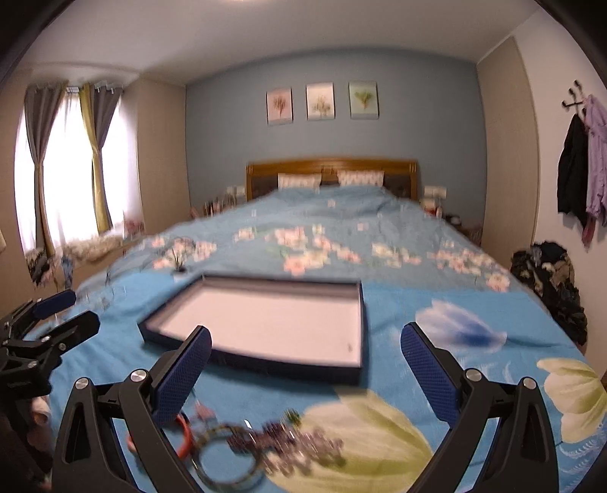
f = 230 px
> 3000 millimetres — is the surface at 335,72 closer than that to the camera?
Yes
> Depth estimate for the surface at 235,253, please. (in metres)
0.725 metres
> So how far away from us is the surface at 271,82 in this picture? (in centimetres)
200.6 centimetres
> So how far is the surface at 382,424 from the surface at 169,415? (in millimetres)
179 millimetres
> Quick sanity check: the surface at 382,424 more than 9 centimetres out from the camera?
Yes
